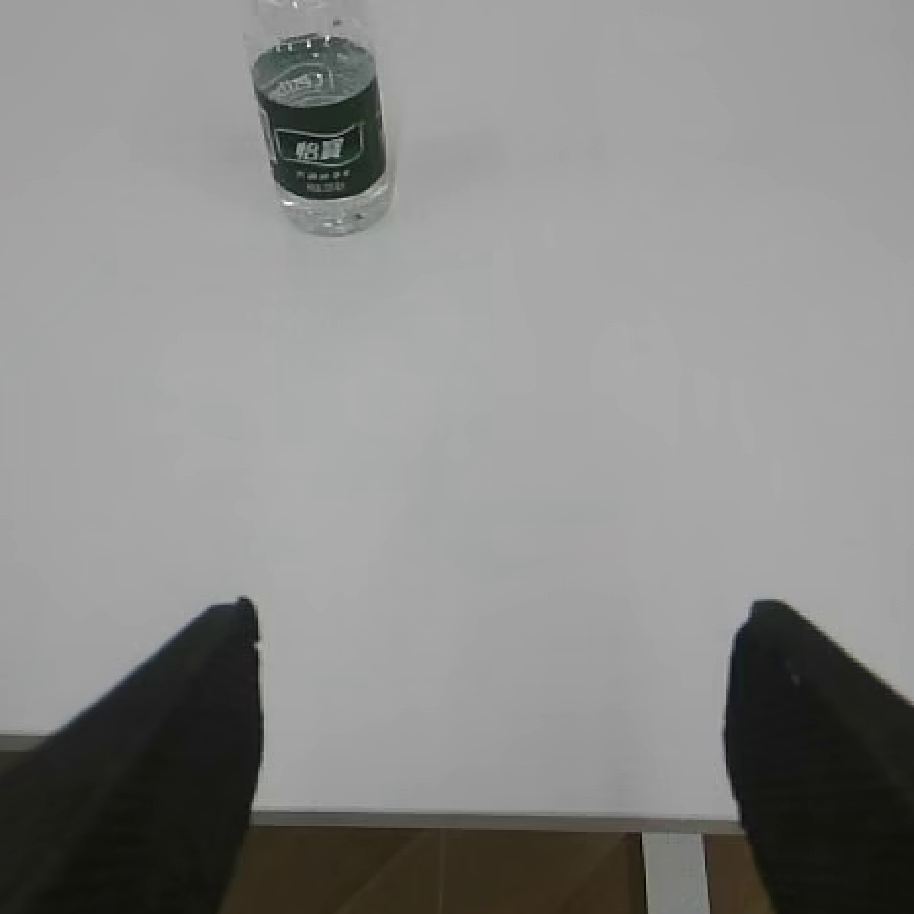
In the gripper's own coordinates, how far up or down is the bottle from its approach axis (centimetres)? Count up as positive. 1.6
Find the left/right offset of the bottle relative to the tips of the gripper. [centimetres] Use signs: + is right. -7.3
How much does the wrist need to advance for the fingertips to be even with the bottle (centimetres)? 38.5
